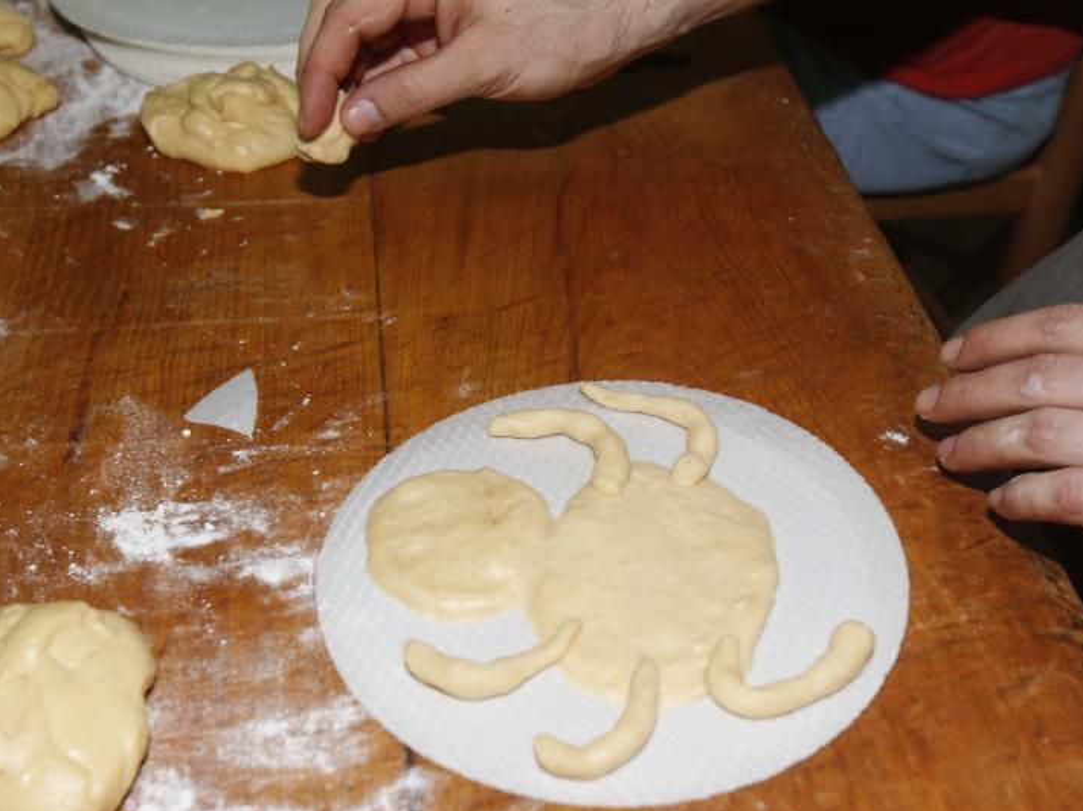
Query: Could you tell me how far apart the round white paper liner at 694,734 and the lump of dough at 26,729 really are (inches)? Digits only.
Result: 10.1
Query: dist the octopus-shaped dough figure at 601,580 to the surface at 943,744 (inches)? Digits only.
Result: 6.1
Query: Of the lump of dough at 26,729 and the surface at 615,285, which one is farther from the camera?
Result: surface at 615,285
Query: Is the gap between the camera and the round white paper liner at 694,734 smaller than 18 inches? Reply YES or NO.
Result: NO
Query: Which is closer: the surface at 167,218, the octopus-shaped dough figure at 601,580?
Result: octopus-shaped dough figure at 601,580
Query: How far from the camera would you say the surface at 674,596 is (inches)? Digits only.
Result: 27.1
